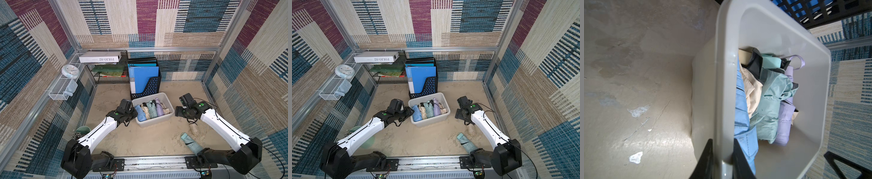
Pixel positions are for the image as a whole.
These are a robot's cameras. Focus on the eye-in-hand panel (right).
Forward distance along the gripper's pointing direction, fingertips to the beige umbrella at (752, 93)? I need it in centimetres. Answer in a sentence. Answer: In the pointing direction, the distance still to close between the jaws and the beige umbrella at (752, 93) is 9.1 centimetres.
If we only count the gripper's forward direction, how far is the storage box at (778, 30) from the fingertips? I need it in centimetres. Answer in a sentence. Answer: Along the gripper's pointing direction, the storage box at (778, 30) lies ahead of the fingertips by 8.4 centimetres.
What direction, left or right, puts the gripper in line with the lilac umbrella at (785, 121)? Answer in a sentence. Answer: To grasp the lilac umbrella at (785, 121), the jaws have to slide right.
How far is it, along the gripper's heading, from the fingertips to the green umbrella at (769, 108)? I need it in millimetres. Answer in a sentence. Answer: The gripper's remaining advance to be level with the green umbrella at (769, 108) is 92 millimetres.
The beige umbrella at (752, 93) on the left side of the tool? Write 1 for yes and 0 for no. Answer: 0
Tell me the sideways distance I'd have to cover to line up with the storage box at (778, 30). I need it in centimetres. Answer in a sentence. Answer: The arm's lateral step to align the jaws with the storage box at (778, 30) is 7.1 centimetres to the right.
